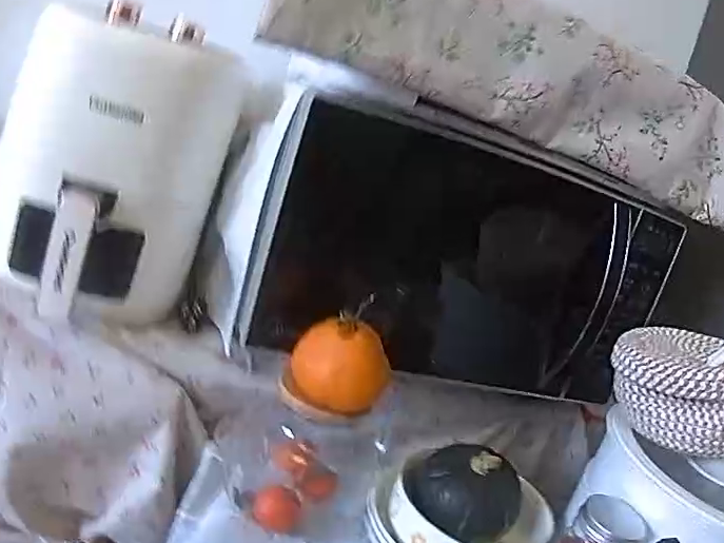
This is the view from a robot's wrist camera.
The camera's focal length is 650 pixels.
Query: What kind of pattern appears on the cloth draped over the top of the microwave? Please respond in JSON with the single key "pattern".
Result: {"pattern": "floral"}
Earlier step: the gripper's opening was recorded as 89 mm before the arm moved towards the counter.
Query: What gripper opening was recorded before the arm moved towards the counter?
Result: 89 mm
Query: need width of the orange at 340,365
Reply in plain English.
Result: About 84 mm, judging by the image.
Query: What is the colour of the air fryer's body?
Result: The body of the air fryer is white.
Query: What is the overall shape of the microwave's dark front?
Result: Rectangular
